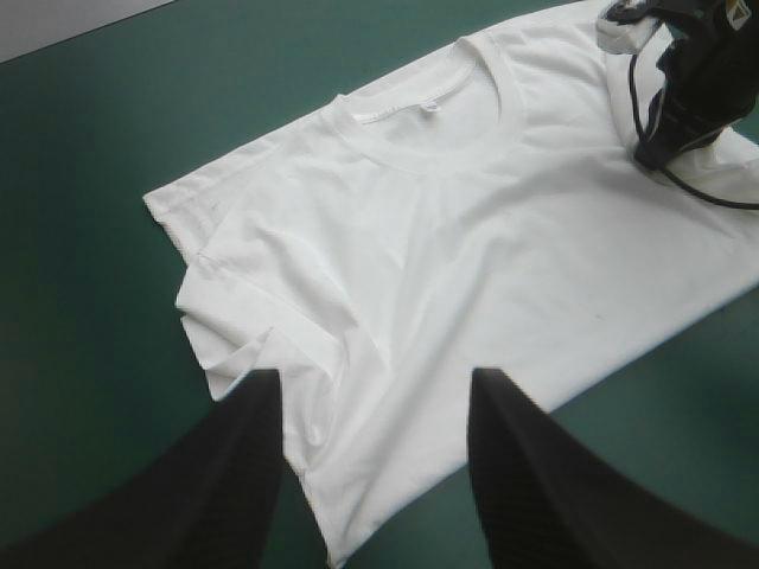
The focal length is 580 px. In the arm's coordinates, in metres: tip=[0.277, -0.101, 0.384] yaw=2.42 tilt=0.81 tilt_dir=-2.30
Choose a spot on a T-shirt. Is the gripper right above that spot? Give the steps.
T-shirt: at (459, 218)
Going straight down, the gripper lands at: (379, 500)
Error right in the picture ≈ 0.073 m
Error up in the picture ≈ 0.215 m
Picture right, in the arm's axes = (cos(yaw), sin(yaw)) = (cos(2.42), sin(2.42)) = (-0.751, 0.661)
Picture up, in the arm's axes = (-sin(yaw), cos(yaw)) = (-0.661, -0.751)
Move = error right × picture right + error up × picture up = 0.073 × (-0.751, 0.661) + 0.215 × (-0.661, -0.751) = (-0.197, -0.113) m
New position = tip + move = (0.277, -0.101) + (-0.197, -0.113) = (0.080, -0.214) m
Length of the move = √((-0.197)² + (-0.113)²) = 0.227 m
Lined up (within 0.02 m)? 0.227 ≥ 0.02, so no
